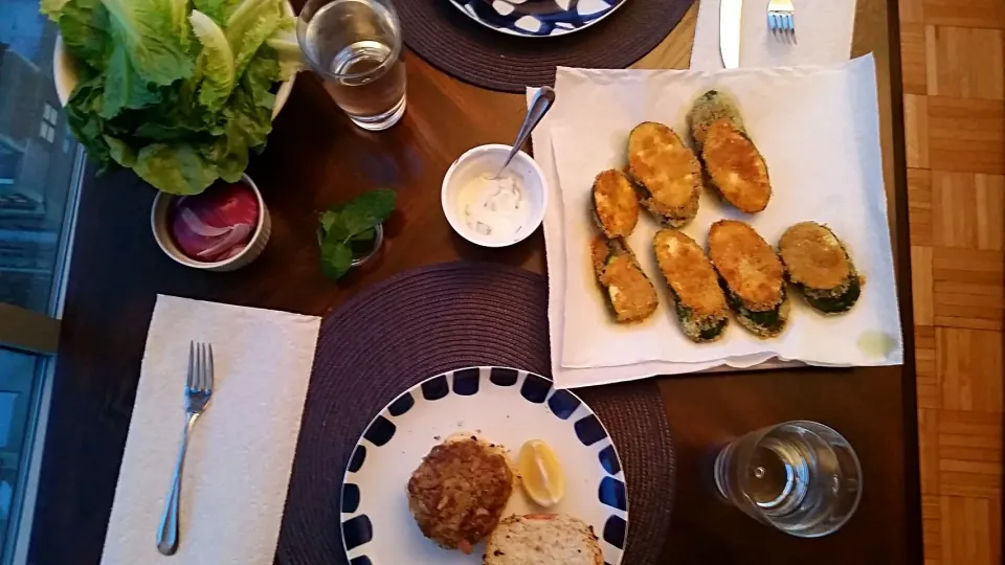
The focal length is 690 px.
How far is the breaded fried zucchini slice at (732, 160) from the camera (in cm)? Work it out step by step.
Edges: (709, 126), (763, 210)
Actual span ≈ 13.1 cm
Span in pixels = sqrt((763 - 709)^2 + (210 - 126)^2) = 100 px
Distance from the camera = focal length * actual span / span in pixels = 690 * 13.1 / 100 = 90.4 cm
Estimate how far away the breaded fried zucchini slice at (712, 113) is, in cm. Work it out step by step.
Edges: (688, 127), (738, 108)
Actual span ≈ 7.1 cm
Span in pixels = sqrt((738 - 688)^2 + (127 - 108)^2) = 53 px
Distance from the camera = focal length * actual span / span in pixels = 690 * 7.1 / 53 = 92.4 cm
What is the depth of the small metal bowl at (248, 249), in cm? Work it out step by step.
Edges: (150, 223), (271, 223)
Actual span ≈ 14.6 cm
Span in pixels = 271 - 150 = 121 px
Distance from the camera = focal length * actual span / span in pixels = 690 * 14.6 / 121 = 83.3 cm
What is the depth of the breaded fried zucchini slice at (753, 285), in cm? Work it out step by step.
Edges: (725, 219), (775, 336)
Actual span ≈ 16.3 cm
Span in pixels = sqrt((775 - 725)^2 + (336 - 219)^2) = 127 px
Distance from the camera = focal length * actual span / span in pixels = 690 * 16.3 / 127 = 88.6 cm
